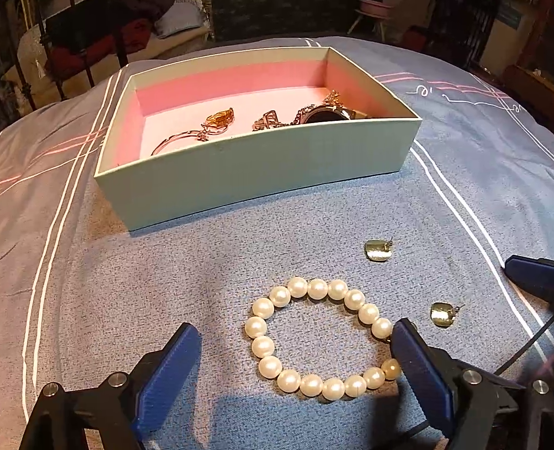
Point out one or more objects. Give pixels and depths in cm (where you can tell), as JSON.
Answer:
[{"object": "pearl bracelet", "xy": [319, 340]}, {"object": "box", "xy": [261, 173], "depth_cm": 15.6}]

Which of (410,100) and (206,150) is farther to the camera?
(410,100)

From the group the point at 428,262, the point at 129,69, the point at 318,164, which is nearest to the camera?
the point at 428,262

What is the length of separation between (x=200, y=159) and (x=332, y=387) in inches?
4.93

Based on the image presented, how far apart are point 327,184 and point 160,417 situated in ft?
0.534

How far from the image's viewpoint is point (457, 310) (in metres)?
0.120

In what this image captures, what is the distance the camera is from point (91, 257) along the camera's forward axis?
0.475 ft

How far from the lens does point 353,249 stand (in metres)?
0.146

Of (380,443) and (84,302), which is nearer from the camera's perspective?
(380,443)

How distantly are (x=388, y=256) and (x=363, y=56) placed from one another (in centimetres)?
35.5

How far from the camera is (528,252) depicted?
0.139 m

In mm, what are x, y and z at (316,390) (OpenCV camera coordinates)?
(16, 68, 96)

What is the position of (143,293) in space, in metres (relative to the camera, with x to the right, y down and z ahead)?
(-0.073, 0.035, 0.130)

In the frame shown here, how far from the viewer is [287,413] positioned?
0.308 ft

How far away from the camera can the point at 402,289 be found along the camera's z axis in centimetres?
13.1

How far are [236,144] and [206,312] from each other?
0.085 meters

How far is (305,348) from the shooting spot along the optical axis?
0.113m

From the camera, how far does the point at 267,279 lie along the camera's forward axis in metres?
0.135
